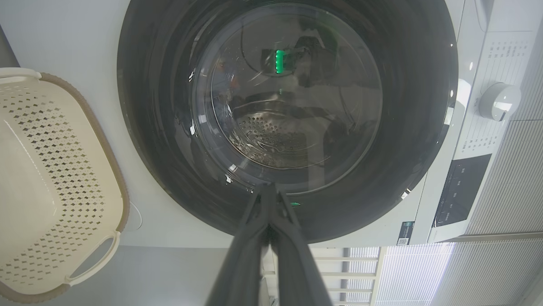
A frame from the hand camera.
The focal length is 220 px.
Prompt: Determine whether the spot at 49,130 is located at a distance greater than 90 centimeters from the camera.
Response: No.

Prompt: Estimate how far from the lens the spot at 126,120 is. Report lengths in centimeters.
Response: 34.8 centimeters.

Prompt: Depth to the spot at 329,81, please. Report lengths in centimeters.
Response: 33.0 centimeters.

